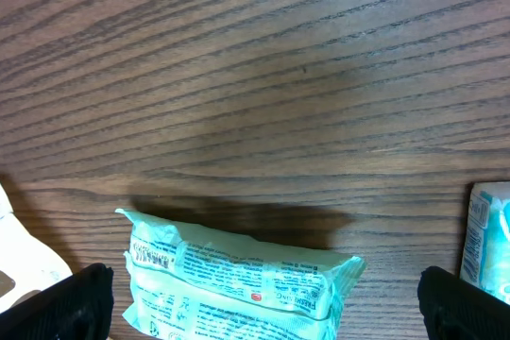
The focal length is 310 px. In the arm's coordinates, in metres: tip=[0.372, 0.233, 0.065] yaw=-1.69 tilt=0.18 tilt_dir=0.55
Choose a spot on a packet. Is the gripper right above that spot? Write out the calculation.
Packet: pixel (18, 267)
Spot straight below the gripper: (288, 197)
Offset right in the picture ≈ -0.168 m
Offset up in the picture ≈ -0.053 m
Picture right, in the arm's axes = (cos(yaw), sin(yaw)) = (cos(-1.69), sin(-1.69)) = (-0.119, -0.993)
Picture up, in the arm's axes = (-sin(yaw), cos(yaw)) = (0.993, -0.119)
Move = offset right × picture right + offset up × picture up = -0.168 × (-0.119, -0.993) + (-0.053) × (0.993, -0.119) = (-0.033, 0.173) m
Target = tip + move = (0.372, 0.233) + (-0.033, 0.173) = (0.339, 0.406) m
Length of the move = √((-0.033)² + 0.173²) = 0.176 m
Lined up (within 0.02 m)? 0.176 ≥ 0.02, so no
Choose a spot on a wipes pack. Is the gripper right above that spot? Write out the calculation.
Wipes pack: pixel (224, 286)
Spot straight below the gripper: (288, 197)
Offset right in the picture ≈ -0.029 m
Offset up in the picture ≈ -0.038 m
Picture right, in the arm's axes = (cos(yaw), sin(yaw)) = (cos(-1.69), sin(-1.69)) = (-0.119, -0.993)
Picture up, in the arm's axes = (-sin(yaw), cos(yaw)) = (0.993, -0.119)
Move = offset right × picture right + offset up × picture up = -0.029 × (-0.119, -0.993) + (-0.038) × (0.993, -0.119) = (-0.034, 0.033) m
Target = tip + move = (0.372, 0.233) + (-0.034, 0.033) = (0.338, 0.266) m
Length of the move = √((-0.034)² + 0.033²) = 0.047 m
Lined up (within 0.02 m)? 0.047 ≥ 0.02, so no
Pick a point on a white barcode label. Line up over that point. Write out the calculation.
White barcode label: pixel (474, 242)
Spot straight below the gripper: (288, 197)
Offset right in the picture ≈ 0.087 m
Offset up in the picture ≈ -0.012 m
Picture right, in the arm's axes = (cos(yaw), sin(yaw)) = (cos(-1.69), sin(-1.69)) = (-0.119, -0.993)
Picture up, in the arm's axes = (-sin(yaw), cos(yaw)) = (0.993, -0.119)
Move = offset right × picture right + offset up × picture up = 0.087 × (-0.119, -0.993) + (-0.012) × (0.993, -0.119) = (-0.022, -0.085) m
Target = tip + move = (0.372, 0.233) + (-0.022, -0.085) = (0.350, 0.148) m
Length of the move = √((-0.022)² + (-0.085)²) = 0.088 m
Lined up to begin with (within 0.02 m)? 0.088 ≥ 0.02, so no
